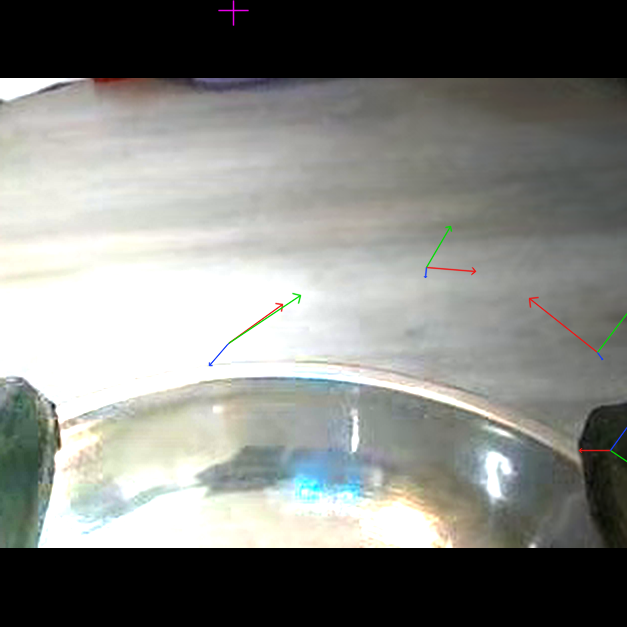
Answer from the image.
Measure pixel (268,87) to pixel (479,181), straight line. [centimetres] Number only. 16.3
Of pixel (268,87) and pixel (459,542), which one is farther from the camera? pixel (268,87)
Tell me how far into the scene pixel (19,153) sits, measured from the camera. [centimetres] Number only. 39.4
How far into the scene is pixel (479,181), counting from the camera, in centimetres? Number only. 35.1
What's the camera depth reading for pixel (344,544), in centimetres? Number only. 16.7
